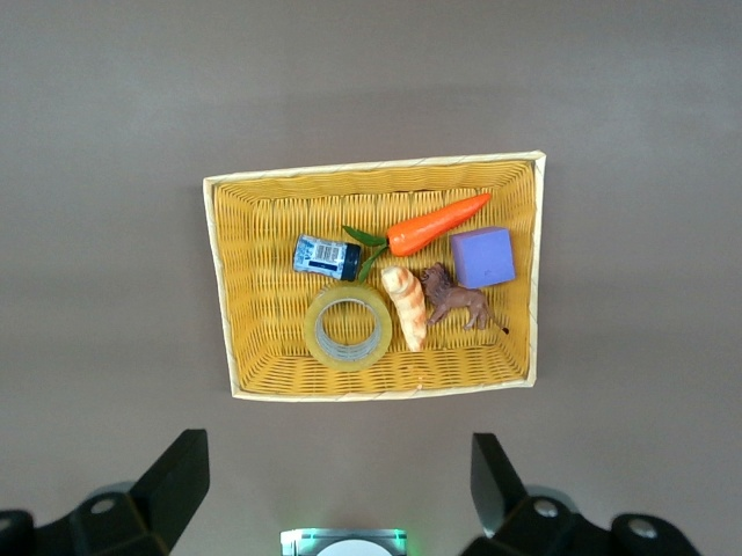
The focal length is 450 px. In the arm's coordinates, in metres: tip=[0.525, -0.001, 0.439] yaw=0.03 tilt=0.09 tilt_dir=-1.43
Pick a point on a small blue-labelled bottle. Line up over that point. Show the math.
Small blue-labelled bottle: at (336, 260)
Going straight down, the gripper lands at: (358, 262)
Gap right in the image ≈ -0.026 m
Gap up in the image ≈ 0.005 m
Image right, in the arm's axes = (cos(yaw), sin(yaw)) = (cos(0.03), sin(0.03)) = (1.000, 0.030)
Image up, in the arm's axes = (-sin(yaw), cos(yaw)) = (-0.030, 1.000)
Move = gap right × image right + gap up × image up = -0.026 × (1.000, 0.030) + 0.005 × (-0.030, 1.000) = (-0.026, 0.004) m
Goal = tip + move = (0.525, -0.001) + (-0.026, 0.004) = (0.499, 0.003) m
Distance to move = √((-0.026)² + 0.004²) = 0.026 m
Lined up already (within 0.02 m)? 0.026 ≥ 0.02, so no
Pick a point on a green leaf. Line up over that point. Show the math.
Green leaf: at (369, 240)
Going straight down, the gripper lands at: (358, 262)
Gap right in the image ≈ 0.014 m
Gap up in the image ≈ 0.025 m
Image right, in the arm's axes = (cos(yaw), sin(yaw)) = (cos(0.03), sin(0.03)) = (1.000, 0.030)
Image up, in the arm's axes = (-sin(yaw), cos(yaw)) = (-0.030, 1.000)
Move = gap right × image right + gap up × image up = 0.014 × (1.000, 0.030) + 0.025 × (-0.030, 1.000) = (0.013, 0.025) m
Goal = tip + move = (0.525, -0.001) + (0.013, 0.025) = (0.538, 0.024) m
Distance to move = √(0.013² + 0.025²) = 0.028 m
Lined up already (within 0.02 m)? 0.028 ≥ 0.02, so no
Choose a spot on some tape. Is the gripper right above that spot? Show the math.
Tape: at (339, 356)
Going straight down, the gripper lands at: (358, 262)
Gap right in the image ≈ -0.027 m
Gap up in the image ≈ -0.122 m
Image right, in the arm's axes = (cos(yaw), sin(yaw)) = (cos(0.03), sin(0.03)) = (1.000, 0.030)
Image up, in the arm's axes = (-sin(yaw), cos(yaw)) = (-0.030, 1.000)
Move = gap right × image right + gap up × image up = -0.027 × (1.000, 0.030) + (-0.122) × (-0.030, 1.000) = (-0.023, -0.123) m
Goal = tip + move = (0.525, -0.001) + (-0.023, -0.123) = (0.502, -0.124) m
Distance to move = √((-0.023)² + (-0.123)²) = 0.125 m
Lined up (within 0.02 m)? 0.125 ≥ 0.02, so no
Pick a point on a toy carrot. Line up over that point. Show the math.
Toy carrot: at (408, 236)
Going straight down, the gripper lands at: (358, 262)
Gap right in the image ≈ 0.062 m
Gap up in the image ≈ 0.030 m
Image right, in the arm's axes = (cos(yaw), sin(yaw)) = (cos(0.03), sin(0.03)) = (1.000, 0.030)
Image up, in the arm's axes = (-sin(yaw), cos(yaw)) = (-0.030, 1.000)
Move = gap right × image right + gap up × image up = 0.062 × (1.000, 0.030) + 0.030 × (-0.030, 1.000) = (0.061, 0.032) m
Goal = tip + move = (0.525, -0.001) + (0.061, 0.032) = (0.586, 0.031) m
Distance to move = √(0.061² + 0.032²) = 0.069 m
Lined up already (within 0.02 m)? 0.069 ≥ 0.02, so no
